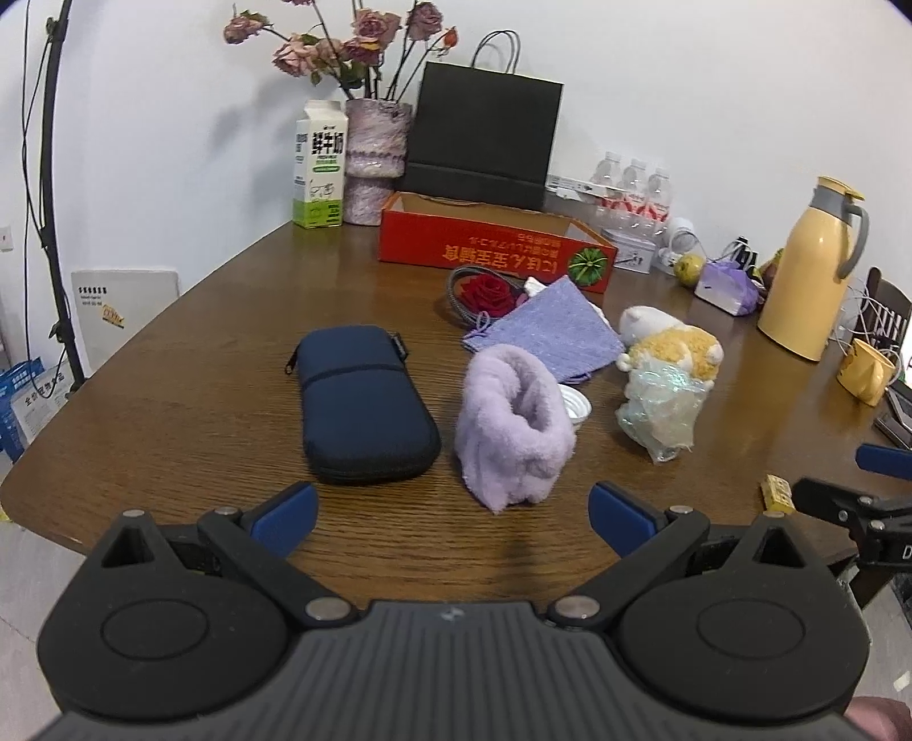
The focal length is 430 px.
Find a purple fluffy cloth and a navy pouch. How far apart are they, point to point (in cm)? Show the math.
Purple fluffy cloth: at (514, 428), depth ≈ 19.2 cm
Navy pouch: at (369, 426), depth ≈ 21.9 cm
Gap in the image plane ≈ 7.2 cm
Depth gap = 21.9 - 19.2 = 2.7 cm
Distance = √(gap in the image plane² + depth gap²) = √(7.2² + 2.7²) = 7.7 cm
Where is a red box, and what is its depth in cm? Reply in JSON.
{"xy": [422, 229], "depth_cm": 52.5}
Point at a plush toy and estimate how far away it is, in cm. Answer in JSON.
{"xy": [685, 346], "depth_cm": 31.8}
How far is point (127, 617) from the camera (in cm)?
4.4
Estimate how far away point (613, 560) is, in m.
0.193
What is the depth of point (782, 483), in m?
0.239
